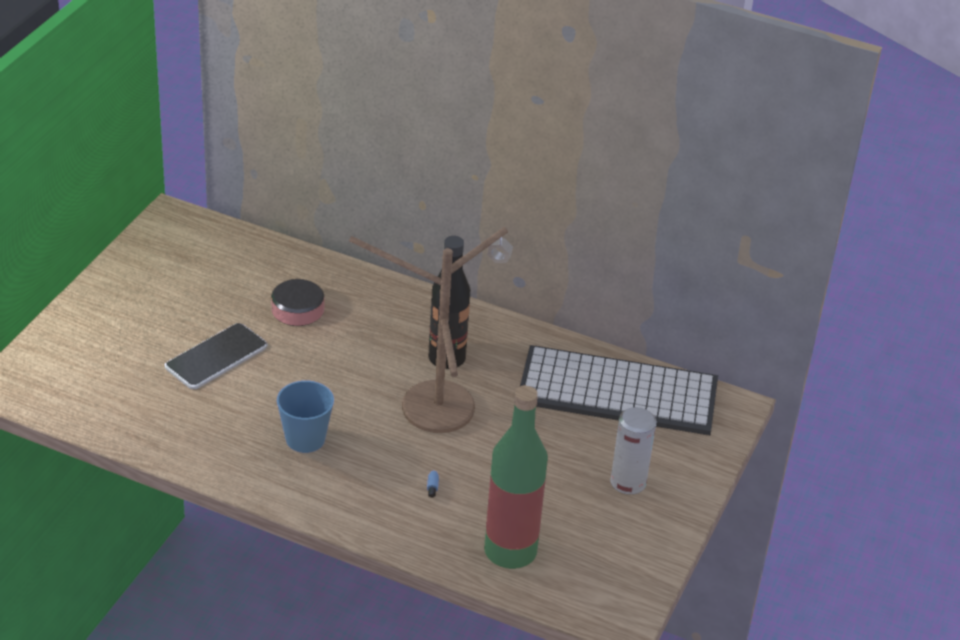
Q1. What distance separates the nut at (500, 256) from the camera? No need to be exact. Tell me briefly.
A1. Somewhere near 2.8 meters.

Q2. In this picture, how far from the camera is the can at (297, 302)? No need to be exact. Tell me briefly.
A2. 3.1 meters.

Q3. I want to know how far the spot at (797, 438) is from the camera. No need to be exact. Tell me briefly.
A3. Looks like 4.1 meters.

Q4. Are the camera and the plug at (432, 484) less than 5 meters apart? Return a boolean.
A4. True

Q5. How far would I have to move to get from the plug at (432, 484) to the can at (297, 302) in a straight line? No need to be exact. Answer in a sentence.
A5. That's roughly 0.4 meters.

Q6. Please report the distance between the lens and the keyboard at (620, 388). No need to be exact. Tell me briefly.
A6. 3.0 meters or so.

